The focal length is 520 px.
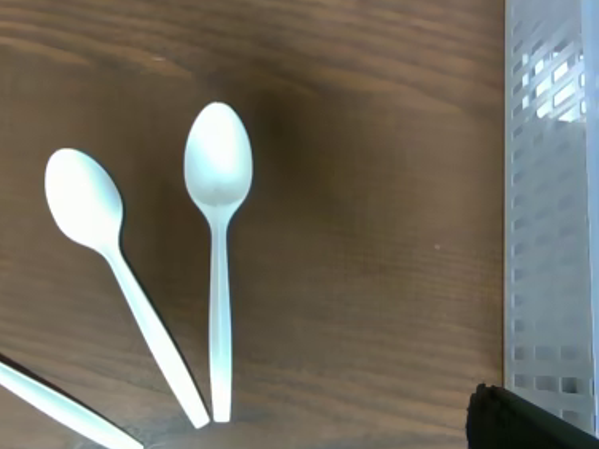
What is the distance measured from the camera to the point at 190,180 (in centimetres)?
27.9

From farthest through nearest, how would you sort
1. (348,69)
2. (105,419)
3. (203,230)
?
(348,69) > (203,230) > (105,419)

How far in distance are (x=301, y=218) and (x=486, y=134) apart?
0.123m

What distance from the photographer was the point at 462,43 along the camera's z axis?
0.337 metres

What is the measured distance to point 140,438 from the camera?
0.814 feet

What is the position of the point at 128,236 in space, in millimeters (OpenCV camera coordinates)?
(-93, 7, 271)

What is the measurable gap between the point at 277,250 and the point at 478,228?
11.5 centimetres

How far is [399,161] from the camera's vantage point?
0.310 m

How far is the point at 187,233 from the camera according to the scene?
27.7cm

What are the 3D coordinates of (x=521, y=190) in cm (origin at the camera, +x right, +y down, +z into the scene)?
(11.6, -1.8, 29.6)

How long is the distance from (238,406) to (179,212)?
0.351 feet

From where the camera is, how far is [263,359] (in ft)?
0.882

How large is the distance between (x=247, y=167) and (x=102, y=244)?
89mm

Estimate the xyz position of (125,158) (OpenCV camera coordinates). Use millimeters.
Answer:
(-98, -37, 281)

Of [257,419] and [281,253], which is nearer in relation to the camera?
[257,419]

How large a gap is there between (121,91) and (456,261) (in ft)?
0.697

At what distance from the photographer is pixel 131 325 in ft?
0.854

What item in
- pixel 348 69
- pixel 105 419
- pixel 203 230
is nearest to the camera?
pixel 105 419

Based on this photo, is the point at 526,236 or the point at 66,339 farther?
the point at 526,236

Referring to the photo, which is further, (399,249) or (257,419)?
(399,249)

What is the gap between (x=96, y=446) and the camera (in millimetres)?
243

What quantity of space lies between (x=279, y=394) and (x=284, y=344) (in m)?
0.025

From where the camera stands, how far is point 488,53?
0.339 meters
